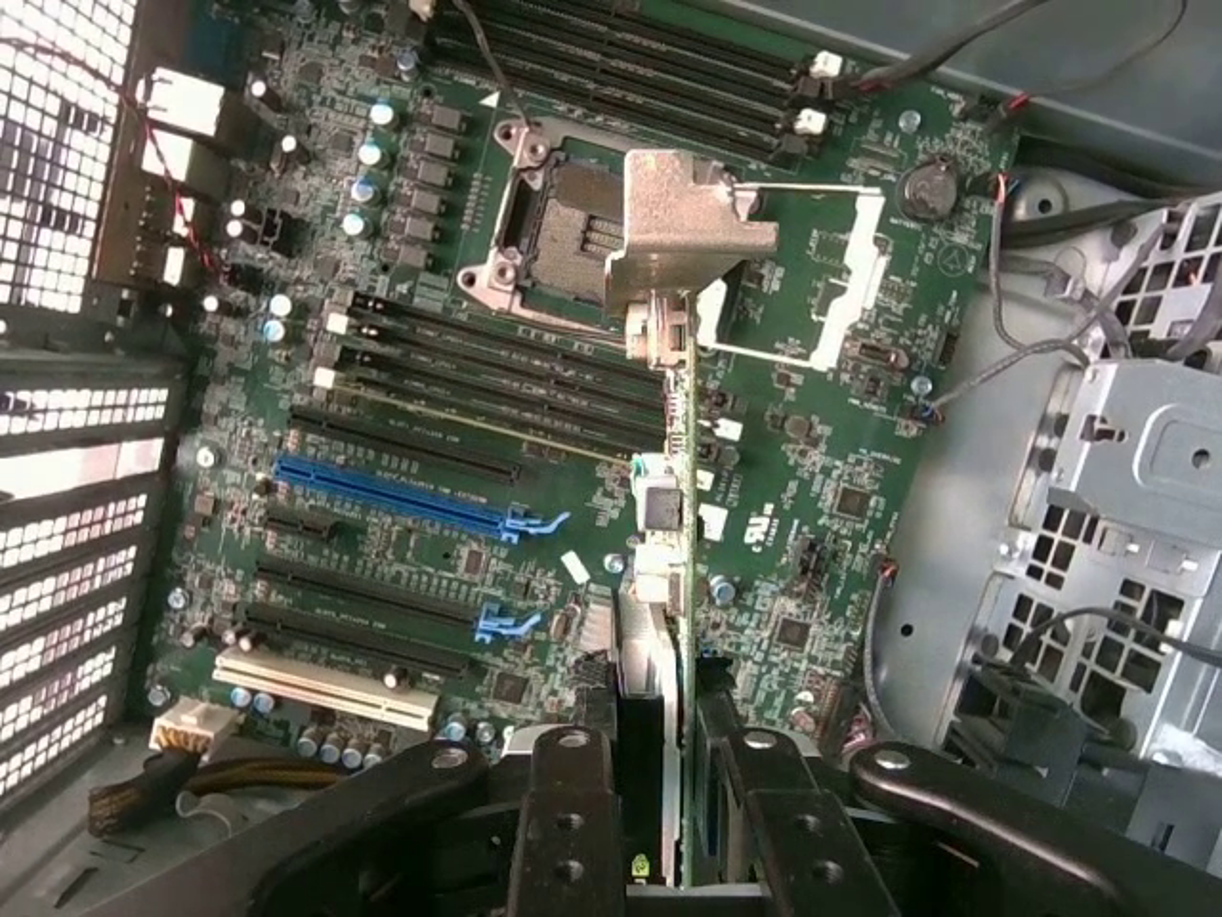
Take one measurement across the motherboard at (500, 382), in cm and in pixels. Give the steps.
Actual size: about 28.8 cm
Edge pixels: (193, 355), (927, 420)
Size in pixels = sqrt((927 - 193)^2 + (420 - 355)^2) = 737 px
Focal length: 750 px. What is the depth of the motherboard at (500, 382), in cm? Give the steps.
Distance from the camera = focal length * actual size / size in pixels = 750 * 28.8 / 737 = 29.3 cm
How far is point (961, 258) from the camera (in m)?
0.295
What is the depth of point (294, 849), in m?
0.080
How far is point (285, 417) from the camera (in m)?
0.293
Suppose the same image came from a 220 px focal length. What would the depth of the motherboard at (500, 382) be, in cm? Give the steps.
Distance from the camera = focal length * actual size / size in pixels = 220 * 28.8 / 737 = 8.6 cm
